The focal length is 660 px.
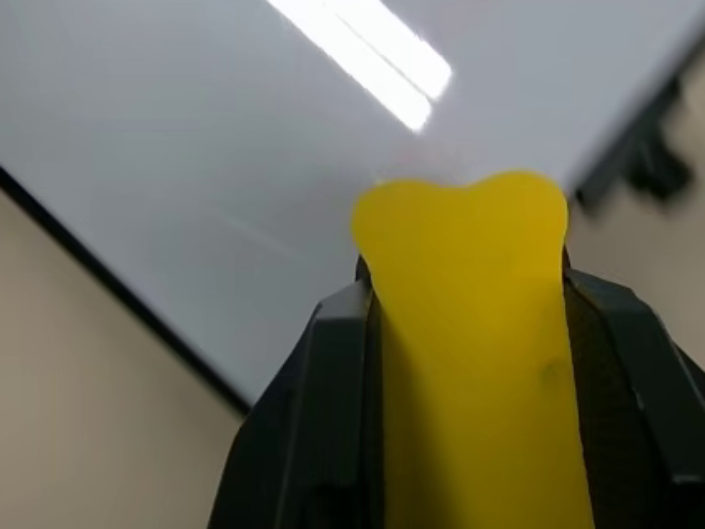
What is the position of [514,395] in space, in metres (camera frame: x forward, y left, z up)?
(0.086, -0.021, -0.017)

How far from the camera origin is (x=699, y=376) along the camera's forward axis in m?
0.069

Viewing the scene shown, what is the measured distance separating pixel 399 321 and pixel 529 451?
24 mm

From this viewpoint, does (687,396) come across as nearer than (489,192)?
Yes

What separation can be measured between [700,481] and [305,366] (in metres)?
0.041

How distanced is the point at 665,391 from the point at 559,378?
0.068 ft

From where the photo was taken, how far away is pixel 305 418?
0.067 meters

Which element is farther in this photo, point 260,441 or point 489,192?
point 489,192

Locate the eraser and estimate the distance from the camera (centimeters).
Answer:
[479, 393], 8.6 centimeters

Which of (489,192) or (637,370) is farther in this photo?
(489,192)

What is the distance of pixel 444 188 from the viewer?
0.099 metres

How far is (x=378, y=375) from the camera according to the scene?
8.3cm

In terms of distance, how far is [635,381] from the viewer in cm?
6.7

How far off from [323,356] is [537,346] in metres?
0.031

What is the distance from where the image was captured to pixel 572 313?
0.288ft

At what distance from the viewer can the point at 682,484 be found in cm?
6.0

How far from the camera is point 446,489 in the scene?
0.081 m

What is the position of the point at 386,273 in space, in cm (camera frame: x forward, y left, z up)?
(9.5, -0.5, -0.1)
